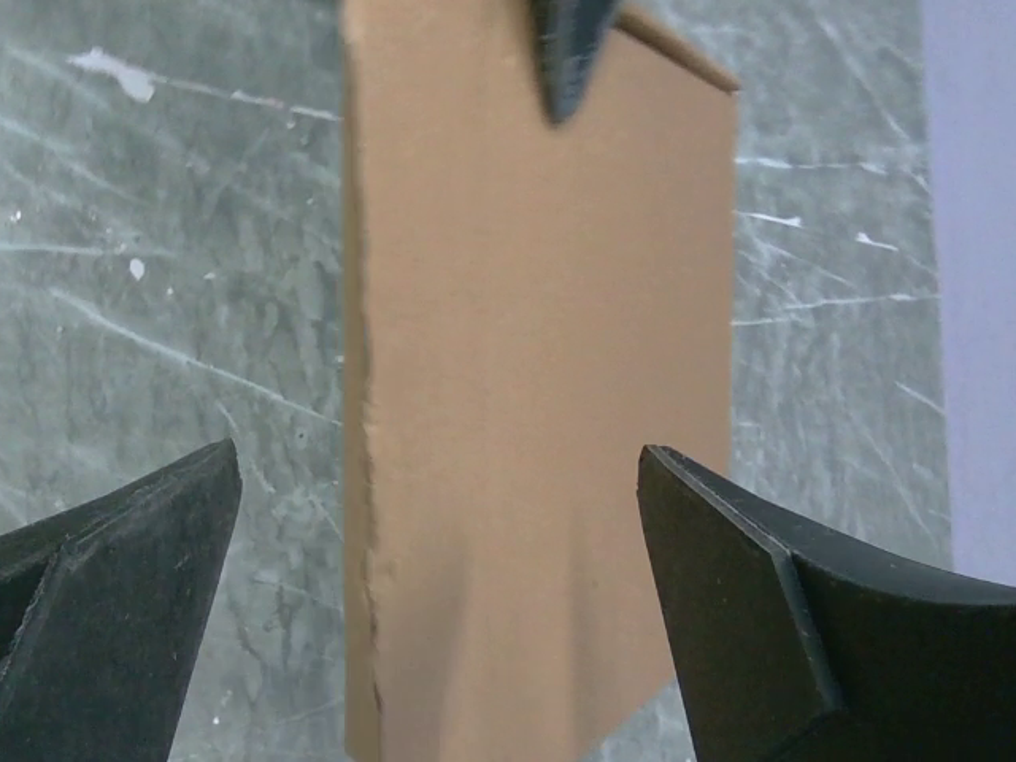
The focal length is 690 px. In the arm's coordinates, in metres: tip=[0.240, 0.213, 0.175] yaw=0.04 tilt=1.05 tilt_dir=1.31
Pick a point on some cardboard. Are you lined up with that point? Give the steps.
Cardboard: pixel (538, 237)
Going straight down, the gripper lands at: (419, 463)
Error right in the picture ≈ 0.046 m
Error up in the picture ≈ 0.065 m
Picture right, in the arm's axes = (cos(yaw), sin(yaw)) = (cos(0.04), sin(0.04)) = (0.999, 0.040)
Picture up, in the arm's axes = (-sin(yaw), cos(yaw)) = (-0.040, 0.999)
Move = error right × picture right + error up × picture up = 0.046 × (0.999, 0.040) + 0.065 × (-0.040, 0.999) = (0.043, 0.067) m
Target = tip + move = (0.240, 0.213) + (0.043, 0.067) = (0.283, 0.280) m
Length of the move = √(0.043² + 0.067²) = 0.080 m
Lined up (within 0.02 m)? 0.080 ≥ 0.02, so no
